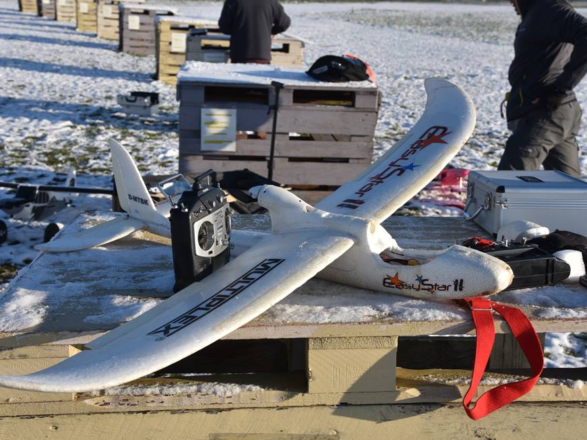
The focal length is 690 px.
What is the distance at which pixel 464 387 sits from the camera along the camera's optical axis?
2654 millimetres

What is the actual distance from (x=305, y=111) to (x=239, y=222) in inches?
94.0

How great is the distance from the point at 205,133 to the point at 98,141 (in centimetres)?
407

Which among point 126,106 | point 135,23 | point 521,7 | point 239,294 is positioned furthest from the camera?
point 135,23

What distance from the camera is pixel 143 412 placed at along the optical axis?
2.54 meters

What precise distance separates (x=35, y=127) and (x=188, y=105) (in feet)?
17.6

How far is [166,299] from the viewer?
2691mm

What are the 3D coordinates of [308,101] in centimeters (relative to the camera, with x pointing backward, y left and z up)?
(-631, -13, 108)

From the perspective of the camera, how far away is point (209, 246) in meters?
2.73

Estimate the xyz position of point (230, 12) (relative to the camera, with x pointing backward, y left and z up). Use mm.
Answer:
(-9147, 835, 2737)

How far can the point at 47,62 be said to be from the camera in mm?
17992

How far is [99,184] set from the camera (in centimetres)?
769

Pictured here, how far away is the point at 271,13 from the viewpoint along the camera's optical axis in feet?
30.7

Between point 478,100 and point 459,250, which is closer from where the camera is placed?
point 459,250

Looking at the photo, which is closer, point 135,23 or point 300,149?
point 300,149

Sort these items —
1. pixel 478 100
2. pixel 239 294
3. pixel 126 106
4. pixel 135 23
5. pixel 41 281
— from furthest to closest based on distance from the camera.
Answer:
pixel 135 23
pixel 478 100
pixel 126 106
pixel 41 281
pixel 239 294

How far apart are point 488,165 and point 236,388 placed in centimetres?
688

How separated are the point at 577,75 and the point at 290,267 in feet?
12.6

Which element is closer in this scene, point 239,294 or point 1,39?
point 239,294

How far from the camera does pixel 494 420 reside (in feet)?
8.66

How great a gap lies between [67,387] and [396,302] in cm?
134

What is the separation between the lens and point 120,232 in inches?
137

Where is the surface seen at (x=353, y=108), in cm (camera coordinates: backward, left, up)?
(-624, -54, 100)
